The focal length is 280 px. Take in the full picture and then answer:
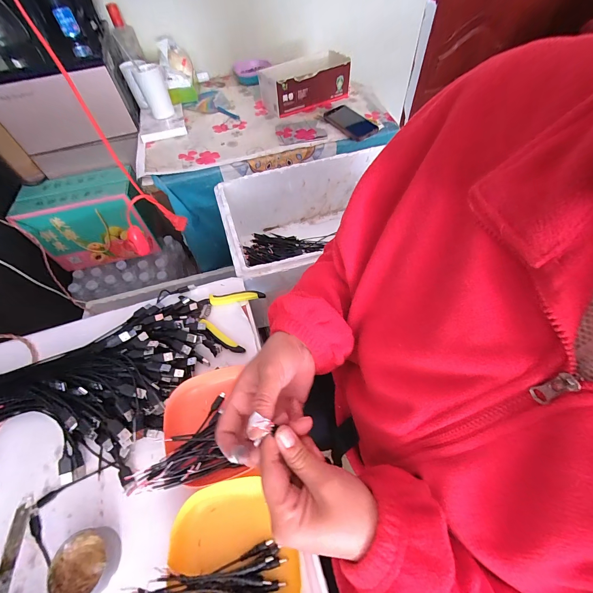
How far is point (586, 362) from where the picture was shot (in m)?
0.16

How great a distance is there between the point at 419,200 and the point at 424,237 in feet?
0.10

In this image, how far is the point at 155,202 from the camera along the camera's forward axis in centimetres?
47.3

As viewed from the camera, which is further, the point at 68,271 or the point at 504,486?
the point at 68,271

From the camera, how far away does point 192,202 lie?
31.03 inches

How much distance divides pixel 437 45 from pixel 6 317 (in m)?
2.00

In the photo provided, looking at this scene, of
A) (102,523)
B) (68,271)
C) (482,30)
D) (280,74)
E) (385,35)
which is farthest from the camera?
(482,30)

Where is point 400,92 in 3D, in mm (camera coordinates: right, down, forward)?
(545, -1065, 1487)

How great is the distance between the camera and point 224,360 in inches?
18.15

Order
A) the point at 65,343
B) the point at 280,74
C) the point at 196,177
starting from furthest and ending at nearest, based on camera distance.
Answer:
1. the point at 280,74
2. the point at 196,177
3. the point at 65,343

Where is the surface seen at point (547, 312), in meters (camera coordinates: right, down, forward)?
(0.147, 0.009, 0.167)

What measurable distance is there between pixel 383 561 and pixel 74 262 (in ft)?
3.75

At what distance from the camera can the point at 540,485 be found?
0.546ft

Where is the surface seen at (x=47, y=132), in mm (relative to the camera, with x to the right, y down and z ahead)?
(-673, -444, 770)

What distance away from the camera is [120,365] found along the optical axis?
41.4cm

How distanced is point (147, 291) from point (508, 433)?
957 mm

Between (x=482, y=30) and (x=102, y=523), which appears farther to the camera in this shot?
(x=482, y=30)

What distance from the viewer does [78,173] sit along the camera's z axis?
891 millimetres

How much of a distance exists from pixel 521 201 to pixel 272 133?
79.3cm

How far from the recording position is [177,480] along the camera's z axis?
34.1cm

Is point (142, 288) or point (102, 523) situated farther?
point (142, 288)

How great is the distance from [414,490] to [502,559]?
0.06 metres

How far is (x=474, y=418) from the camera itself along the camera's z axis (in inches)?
8.05
